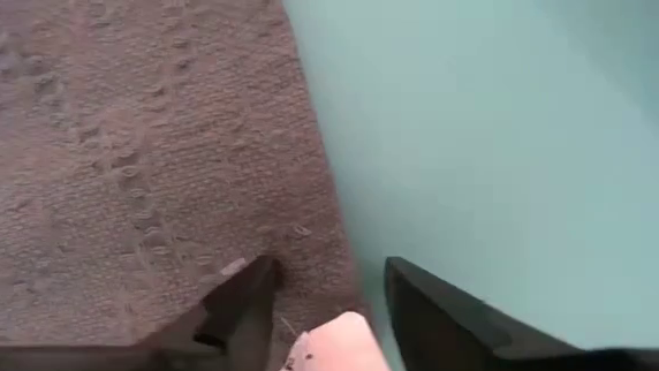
From the hand's current position, the grey cloth near x=125, y=171 is to the left.
In the pointing direction, the distance still to close between the jaws and the grey cloth near x=125, y=171 is 25 mm.
For the fingers to point right at the grey cloth near x=125, y=171, the wrist-cam view says move up.
